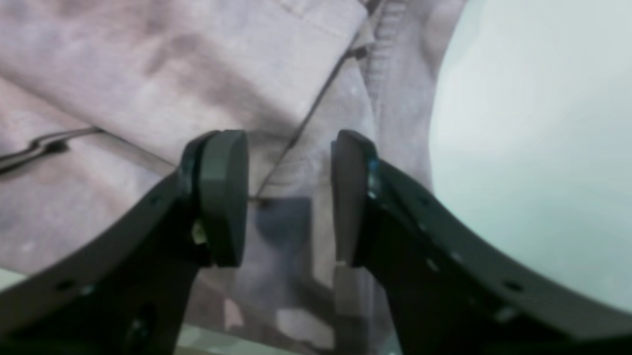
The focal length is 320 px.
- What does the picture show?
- Two dark gripper fingers are over a rumpled greyish-purple piece of fabric lying on a pale surface.
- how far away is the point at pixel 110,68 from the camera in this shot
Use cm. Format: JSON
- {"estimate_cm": 12.4}
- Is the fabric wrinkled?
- Yes, the fabric has visible folds and creases.
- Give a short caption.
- Gripper over crumpled grey fabric
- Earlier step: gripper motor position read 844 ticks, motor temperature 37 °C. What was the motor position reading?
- The motor position reading was 844 ticks.
